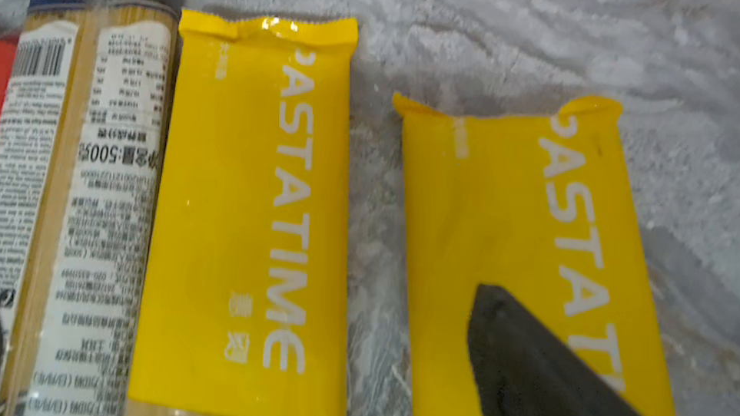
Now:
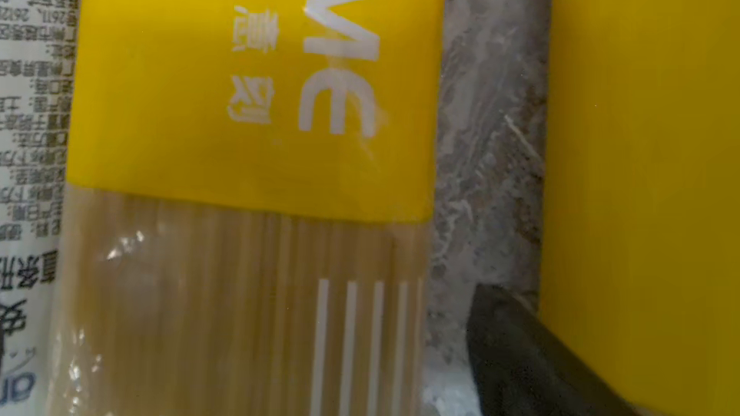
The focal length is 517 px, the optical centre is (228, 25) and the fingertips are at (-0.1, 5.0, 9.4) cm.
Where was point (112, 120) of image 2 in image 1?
[158, 356]
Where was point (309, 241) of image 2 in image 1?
out of view
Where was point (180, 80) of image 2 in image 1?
[198, 333]
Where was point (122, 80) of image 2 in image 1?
[165, 331]
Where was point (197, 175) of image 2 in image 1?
[205, 394]
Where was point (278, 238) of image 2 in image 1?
out of view
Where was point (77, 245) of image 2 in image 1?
out of view
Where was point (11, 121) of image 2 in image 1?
[98, 357]
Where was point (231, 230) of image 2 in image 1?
out of view
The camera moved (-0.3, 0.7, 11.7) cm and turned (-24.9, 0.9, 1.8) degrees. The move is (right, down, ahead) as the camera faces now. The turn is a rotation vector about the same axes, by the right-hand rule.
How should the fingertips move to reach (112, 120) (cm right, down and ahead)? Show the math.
In image 1: (158, 356)
Lens distortion: small, but non-square pixels can throw off triangulation
Estimated depth ≈ 11.3 cm
Right of the camera ≈ -2.5 cm
Down from the camera ≈ 1.9 cm
From the fingertips = (right, down, depth) - fingertips = (-2.5, 1.9, 11.3) - (-0.1, 5.0, 9.4) = (-2.4, -3.1, 1.9) cm
Would the fingertips close on that exact spot? no
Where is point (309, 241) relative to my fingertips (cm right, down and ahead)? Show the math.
In image 1: out of view, so can't triangulate
Estimated depth ≈ 10.5 cm
Right of the camera ≈ 1.7 cm
Down from the camera ≈ 4.1 cm
From the fingertips = (right, down, depth) - fingertips = (1.7, 4.1, 10.5) - (-0.1, 5.0, 9.4) = (1.8, -0.9, 1.1) cm
Would the fingertips close on that exact spot? maybe
